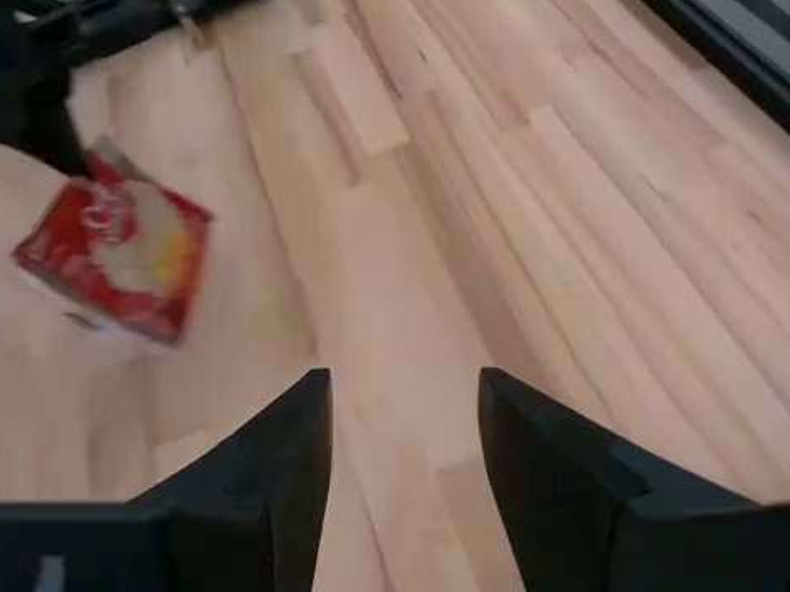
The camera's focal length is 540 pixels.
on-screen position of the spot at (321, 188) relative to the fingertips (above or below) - Above.
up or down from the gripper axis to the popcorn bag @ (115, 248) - Down.
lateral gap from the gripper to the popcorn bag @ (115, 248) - 17 cm to the left.
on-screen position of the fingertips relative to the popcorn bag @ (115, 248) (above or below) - Below.
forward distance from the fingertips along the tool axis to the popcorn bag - 24 cm.
